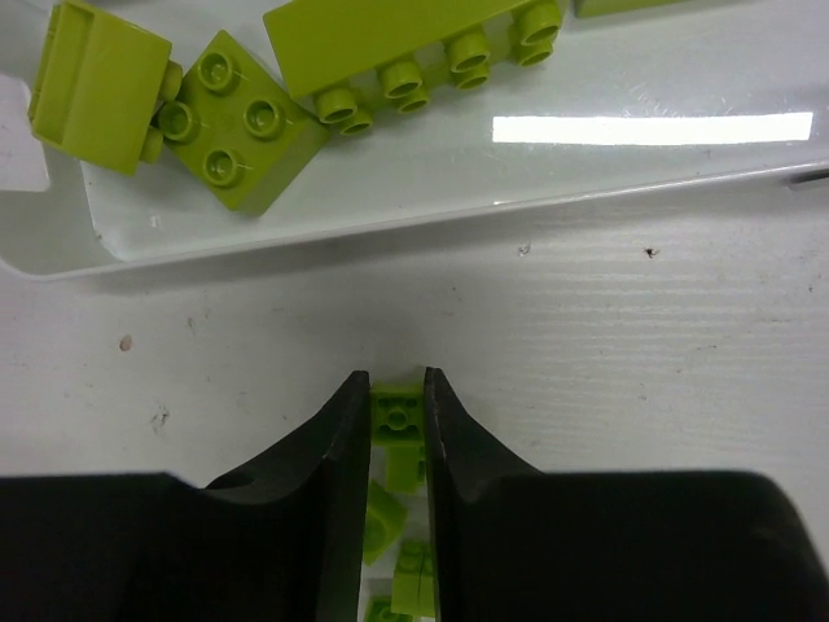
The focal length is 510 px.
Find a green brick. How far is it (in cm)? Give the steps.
Pixel: (105, 74)
Edges: (39, 68), (156, 103)
Apparent span = sqrt((156 - 39)^2 + (103 - 68)^2) = 122 px
True span: about 2.7 cm
Distance = focal length * true span / apparent span = 510 * 2.7 / 122 = 11.3 cm
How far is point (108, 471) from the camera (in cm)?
17.3
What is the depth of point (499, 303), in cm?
14.7
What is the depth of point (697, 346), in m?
0.141
